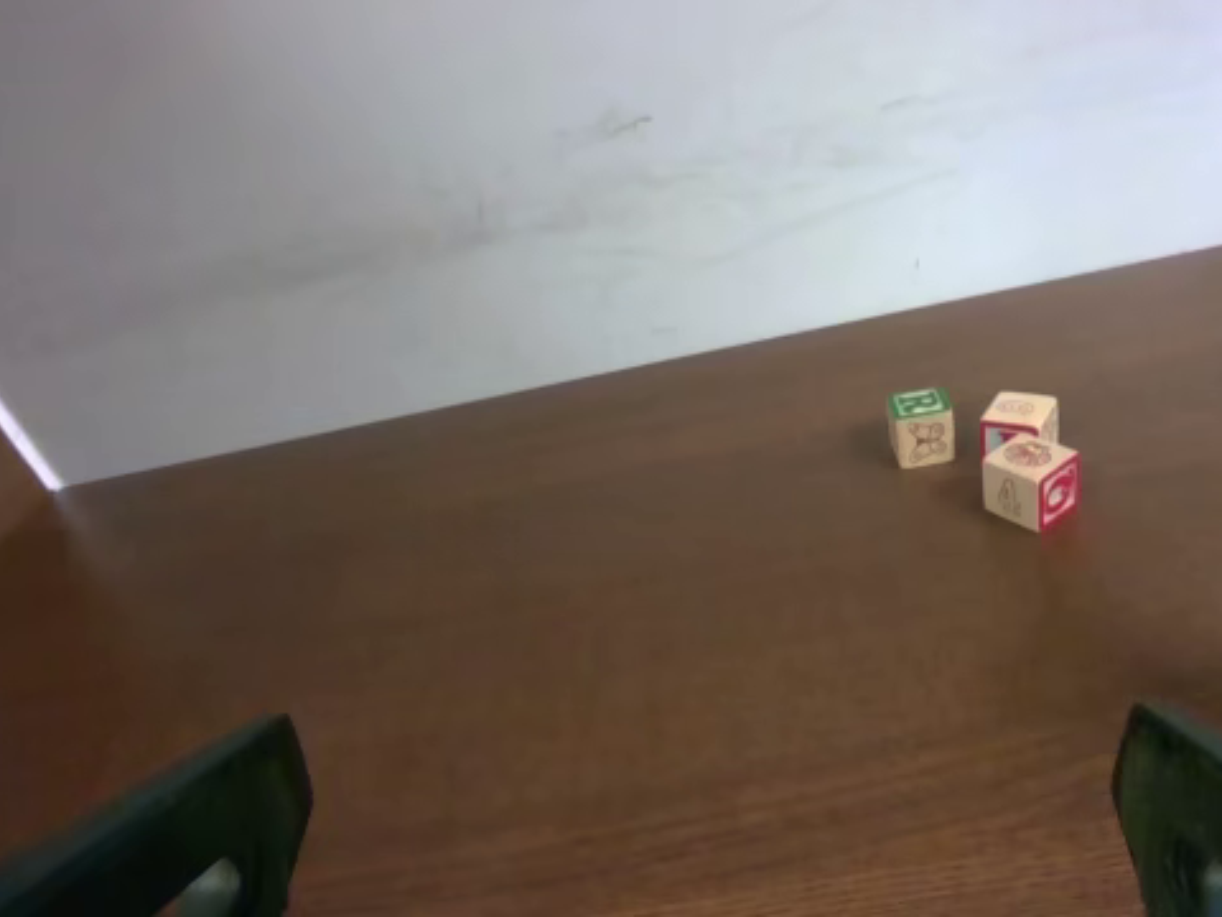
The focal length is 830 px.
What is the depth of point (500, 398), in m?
0.63
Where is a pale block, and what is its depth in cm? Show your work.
Position in the image: (1029, 469)
Opposite edges: (984, 480), (1078, 487)
Size in pixels = sqrt((1078 - 984)^2 + (487 - 480)^2) = 94 px
Physical size: about 4.1 cm
Depth = focal length * physical size / size in pixels = 830 * 4.1 / 94 = 36.2 cm
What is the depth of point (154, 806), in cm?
7.1
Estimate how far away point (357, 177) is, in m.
0.55
